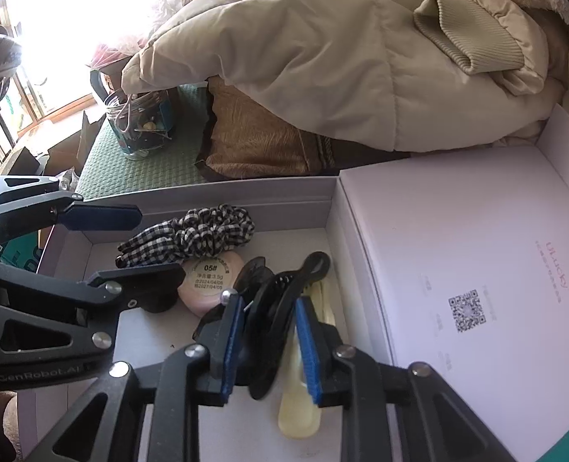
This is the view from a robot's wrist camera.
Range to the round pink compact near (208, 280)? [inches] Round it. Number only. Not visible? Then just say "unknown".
6
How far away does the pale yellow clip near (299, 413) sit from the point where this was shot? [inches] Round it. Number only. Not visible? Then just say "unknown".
4
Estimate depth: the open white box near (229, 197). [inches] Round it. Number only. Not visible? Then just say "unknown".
7
